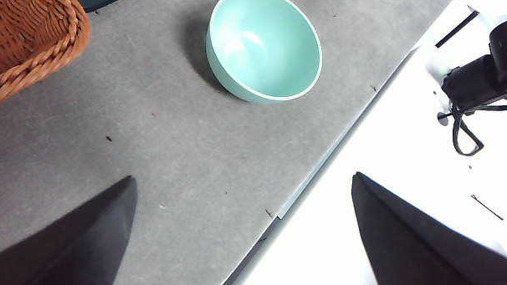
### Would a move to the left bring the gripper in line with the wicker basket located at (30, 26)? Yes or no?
yes

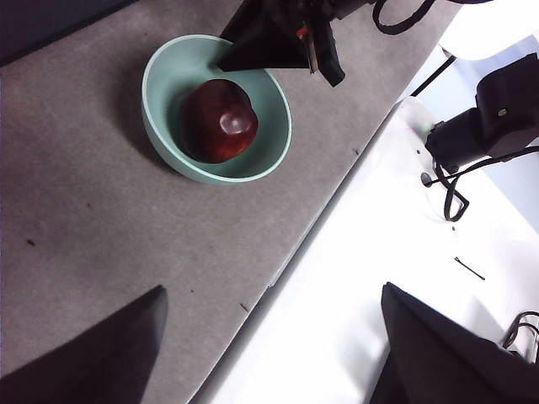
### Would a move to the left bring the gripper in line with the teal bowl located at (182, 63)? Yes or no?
yes

